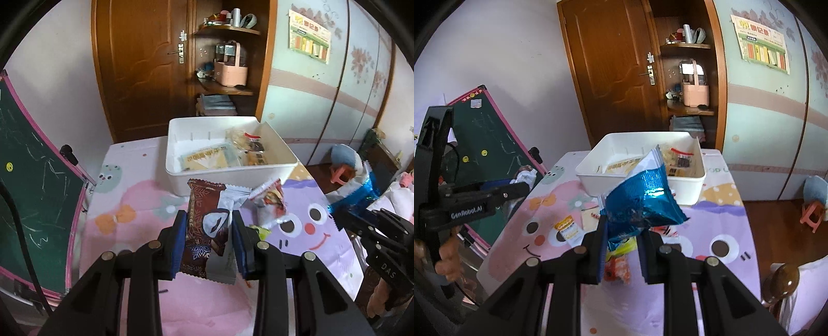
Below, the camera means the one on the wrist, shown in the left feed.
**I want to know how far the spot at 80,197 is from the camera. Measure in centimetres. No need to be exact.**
Looks like 49 centimetres.

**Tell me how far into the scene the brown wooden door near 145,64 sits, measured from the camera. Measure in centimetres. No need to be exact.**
107 centimetres from the camera.

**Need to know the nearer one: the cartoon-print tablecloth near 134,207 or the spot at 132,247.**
I'd say the spot at 132,247.

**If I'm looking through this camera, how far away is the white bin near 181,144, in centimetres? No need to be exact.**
Around 51 centimetres.

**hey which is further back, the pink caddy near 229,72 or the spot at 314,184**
the pink caddy near 229,72

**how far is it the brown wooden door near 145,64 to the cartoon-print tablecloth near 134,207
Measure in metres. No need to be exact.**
Somewhere around 1.32 metres.

